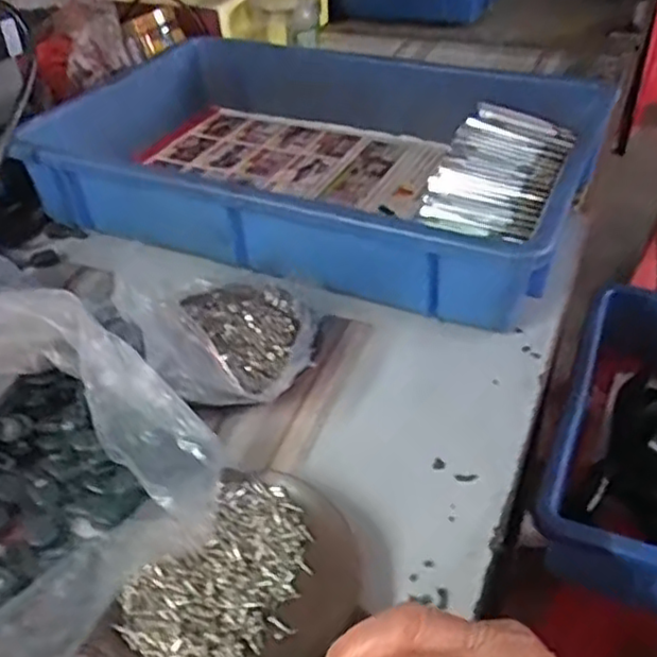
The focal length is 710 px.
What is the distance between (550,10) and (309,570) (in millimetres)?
1000

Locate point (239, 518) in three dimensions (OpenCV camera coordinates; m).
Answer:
(-0.044, 0.093, 0.352)

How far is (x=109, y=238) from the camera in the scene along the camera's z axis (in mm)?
586

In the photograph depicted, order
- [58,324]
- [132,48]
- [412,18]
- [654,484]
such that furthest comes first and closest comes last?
[412,18], [132,48], [654,484], [58,324]

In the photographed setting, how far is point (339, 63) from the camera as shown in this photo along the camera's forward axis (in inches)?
29.34

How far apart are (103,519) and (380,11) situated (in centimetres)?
91.3

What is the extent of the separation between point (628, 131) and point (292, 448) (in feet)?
6.91

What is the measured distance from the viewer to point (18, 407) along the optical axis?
0.40 m

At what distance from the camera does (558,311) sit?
19.00 inches

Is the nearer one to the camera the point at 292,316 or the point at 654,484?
the point at 292,316

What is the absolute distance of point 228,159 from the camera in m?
0.69

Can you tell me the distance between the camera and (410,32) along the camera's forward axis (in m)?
1.03

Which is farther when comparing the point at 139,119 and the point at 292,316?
the point at 139,119

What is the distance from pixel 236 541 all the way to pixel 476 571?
11.5cm

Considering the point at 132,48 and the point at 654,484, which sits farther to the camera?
the point at 132,48

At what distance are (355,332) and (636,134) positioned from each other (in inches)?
82.11

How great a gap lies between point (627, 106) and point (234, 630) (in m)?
2.18

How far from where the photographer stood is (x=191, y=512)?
34.8 centimetres

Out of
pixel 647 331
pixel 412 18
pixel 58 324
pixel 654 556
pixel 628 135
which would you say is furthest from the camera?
pixel 628 135

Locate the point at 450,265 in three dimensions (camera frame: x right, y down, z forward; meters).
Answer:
(0.076, -0.039, 0.443)

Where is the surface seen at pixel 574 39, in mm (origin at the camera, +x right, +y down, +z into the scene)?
(369, -433, 1067)

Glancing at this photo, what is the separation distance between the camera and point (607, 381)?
2.268ft

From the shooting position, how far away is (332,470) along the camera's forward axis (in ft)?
1.28
